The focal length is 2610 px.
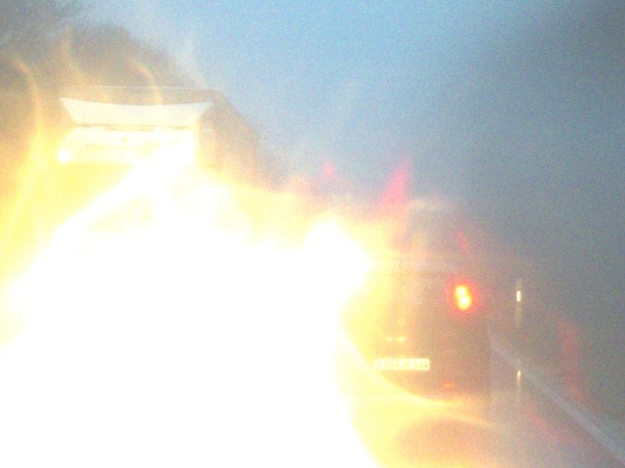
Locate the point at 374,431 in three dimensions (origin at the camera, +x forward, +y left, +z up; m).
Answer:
(23.16, -0.55, -1.74)

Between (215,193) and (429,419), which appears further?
(215,193)

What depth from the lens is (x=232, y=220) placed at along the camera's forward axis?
142 ft

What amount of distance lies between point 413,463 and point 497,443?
0.77m

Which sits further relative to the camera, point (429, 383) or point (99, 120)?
point (99, 120)

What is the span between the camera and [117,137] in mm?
41289

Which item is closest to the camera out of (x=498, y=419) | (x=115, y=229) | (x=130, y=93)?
(x=498, y=419)

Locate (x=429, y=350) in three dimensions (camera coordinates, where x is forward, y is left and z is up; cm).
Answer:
(2318, -103, -103)

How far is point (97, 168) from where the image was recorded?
1626 inches

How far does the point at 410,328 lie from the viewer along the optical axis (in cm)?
2319

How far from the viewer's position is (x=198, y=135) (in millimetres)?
41360

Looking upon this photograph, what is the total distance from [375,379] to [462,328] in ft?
2.93

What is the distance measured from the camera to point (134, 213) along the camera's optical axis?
4091 cm

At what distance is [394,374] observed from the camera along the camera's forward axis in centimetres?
2316

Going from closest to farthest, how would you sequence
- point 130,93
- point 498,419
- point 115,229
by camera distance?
1. point 498,419
2. point 115,229
3. point 130,93

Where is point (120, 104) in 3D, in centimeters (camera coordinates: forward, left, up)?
(4351, 318, 213)

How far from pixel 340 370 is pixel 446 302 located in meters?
1.11

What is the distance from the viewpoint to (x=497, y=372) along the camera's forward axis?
23.1 m

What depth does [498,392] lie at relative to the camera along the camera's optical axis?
75.8 feet

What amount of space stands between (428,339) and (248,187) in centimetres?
2052

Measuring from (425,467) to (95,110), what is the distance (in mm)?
20665

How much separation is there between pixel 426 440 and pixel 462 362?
0.76m
